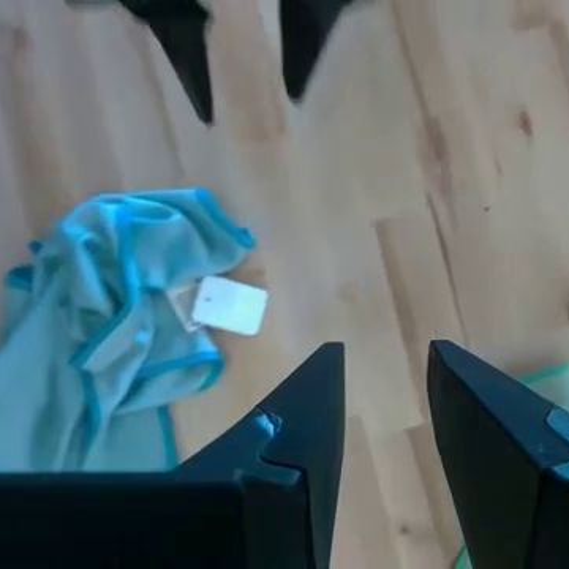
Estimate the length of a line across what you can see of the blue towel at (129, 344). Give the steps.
Real size ≈ 16.7 cm
Opposite edges: (7, 302), (219, 376)
Size in the image = √((219 - 7)² + (376 - 302)²) = 225 px
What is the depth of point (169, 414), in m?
0.39
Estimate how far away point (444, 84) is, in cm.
38.2
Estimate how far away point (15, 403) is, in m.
0.36
